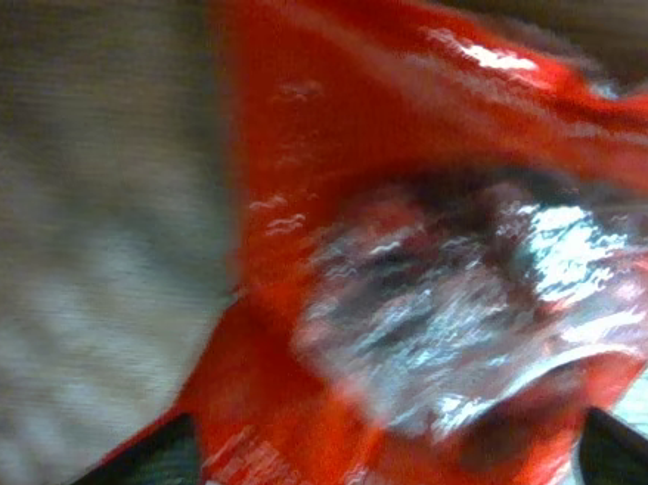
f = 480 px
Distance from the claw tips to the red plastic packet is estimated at two centimetres.
